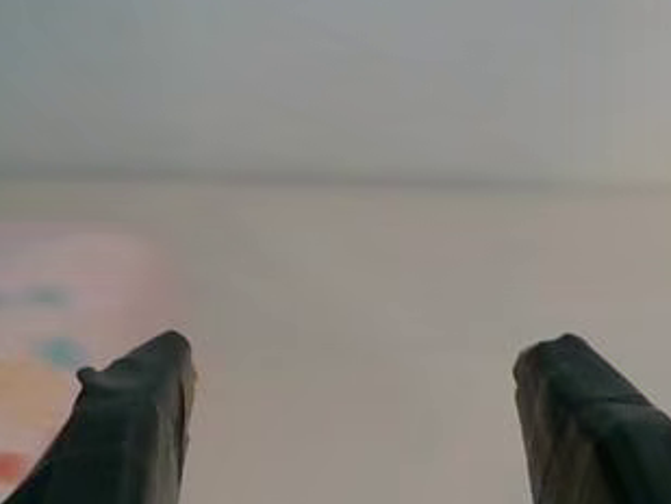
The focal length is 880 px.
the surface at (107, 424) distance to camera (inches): 3.0
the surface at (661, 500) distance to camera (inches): 2.9
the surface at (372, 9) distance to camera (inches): 37.4
